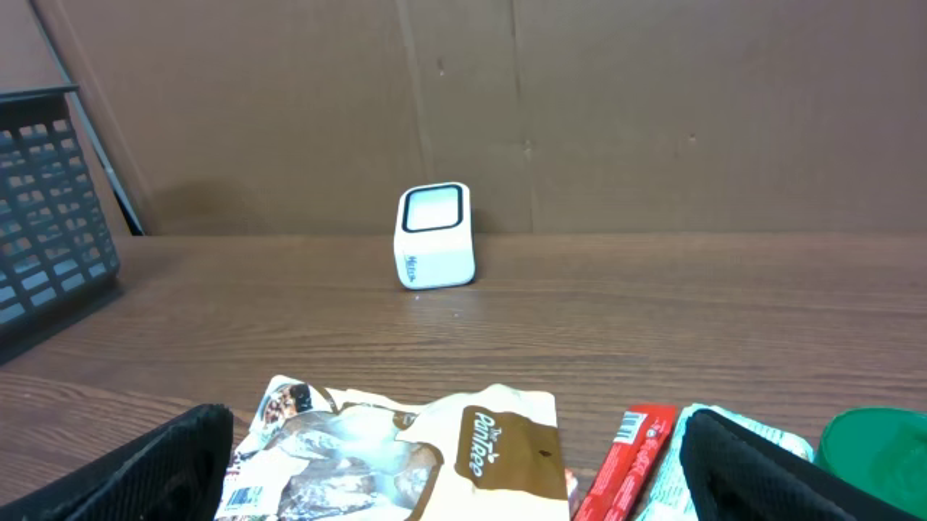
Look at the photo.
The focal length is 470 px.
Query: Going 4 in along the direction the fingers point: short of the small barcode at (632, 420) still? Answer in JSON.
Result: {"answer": true}
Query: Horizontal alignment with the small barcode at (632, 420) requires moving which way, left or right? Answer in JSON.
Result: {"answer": "right"}
